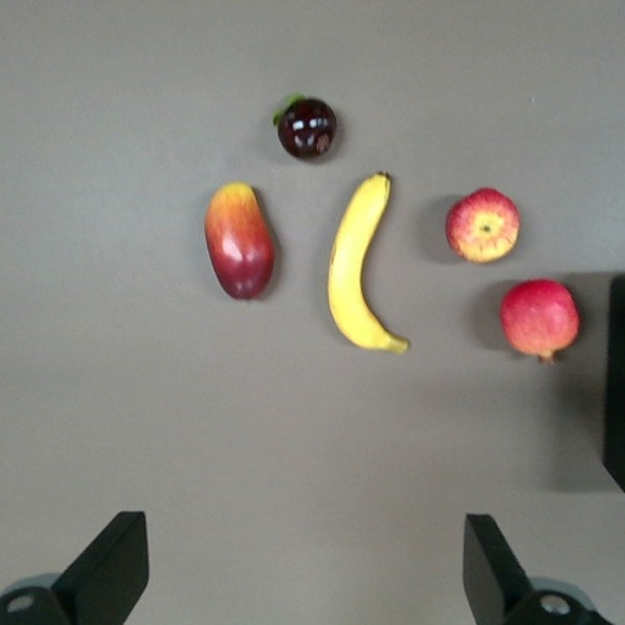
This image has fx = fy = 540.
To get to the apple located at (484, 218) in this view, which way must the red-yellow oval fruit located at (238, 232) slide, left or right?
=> Right
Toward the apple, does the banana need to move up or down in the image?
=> Up
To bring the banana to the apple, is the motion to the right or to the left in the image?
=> Right
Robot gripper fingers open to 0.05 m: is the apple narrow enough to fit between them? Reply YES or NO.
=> NO
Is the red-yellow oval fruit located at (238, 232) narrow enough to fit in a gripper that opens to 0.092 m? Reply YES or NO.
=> YES
